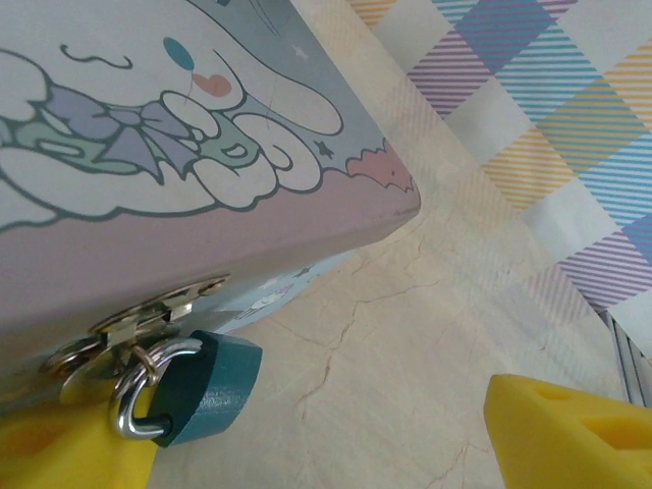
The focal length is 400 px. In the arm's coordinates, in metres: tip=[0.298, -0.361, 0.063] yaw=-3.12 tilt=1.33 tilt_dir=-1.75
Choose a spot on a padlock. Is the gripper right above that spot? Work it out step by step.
Padlock: pixel (209, 387)
Going straight down, the gripper lands at: (226, 451)
Offset right in the picture ≈ -0.026 m
Offset up in the picture ≈ -0.003 m
Picture right, in the arm's axes = (cos(yaw), sin(yaw)) = (cos(-3.12), sin(-3.12)) = (-1.000, -0.022)
Picture up, in the arm's axes = (-sin(yaw), cos(yaw)) = (0.022, -1.000)
Move = offset right * picture right + offset up * picture up = -0.026 * (-1.000, -0.022) + (-0.003) * (0.022, -1.000) = (0.026, 0.004) m
New position = tip + move = (0.298, -0.361) + (0.026, 0.004) = (0.324, -0.357) m
Distance to move = sqrt(0.026^2 + 0.004^2) = 0.026 m
Lined up (within 0.02 m)? 0.026 >= 0.02, so no
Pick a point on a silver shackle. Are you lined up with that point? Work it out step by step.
Silver shackle: pixel (138, 392)
Going straight down, the gripper lands at: (226, 451)
Offset right in the picture ≈ -0.039 m
Offset up in the picture ≈ -0.008 m (measured parallel to the ground, though from here the point appears above the landing spot)
Picture right, in the arm's axes = (cos(yaw), sin(yaw)) = (cos(-3.12), sin(-3.12)) = (-1.000, -0.022)
Picture up, in the arm's axes = (-sin(yaw), cos(yaw)) = (0.022, -1.000)
Move = offset right * picture right + offset up * picture up = -0.039 * (-1.000, -0.022) + (-0.008) * (0.022, -1.000) = (0.039, 0.009) m
New position = tip + move = (0.298, -0.361) + (0.039, 0.009) = (0.337, -0.352) m
Distance to move = sqrt(0.039^2 + 0.009^2) = 0.040 m
Lined up (within 0.02 m)? 0.040 >= 0.02, so no
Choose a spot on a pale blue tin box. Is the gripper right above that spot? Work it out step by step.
Pale blue tin box: pixel (194, 132)
Going straight down, the gripper lands at: (226, 451)
Offset right in the picture ≈ -0.053 m
Offset up in the picture ≈ 0.022 m
Picture right, in the arm's axes = (cos(yaw), sin(yaw)) = (cos(-3.12), sin(-3.12)) = (-1.000, -0.022)
Picture up, in the arm's axes = (-sin(yaw), cos(yaw)) = (0.022, -1.000)
Move = offset right * picture right + offset up * picture up = -0.053 * (-1.000, -0.022) + 0.022 * (0.022, -1.000) = (0.053, -0.021) m
New position = tip + move = (0.298, -0.361) + (0.053, -0.021) = (0.351, -0.382) m
Distance to move = sqrt(0.053^2 + (-0.021)^2) = 0.057 m
Lined up (within 0.02 m)? 0.057 >= 0.02, so no
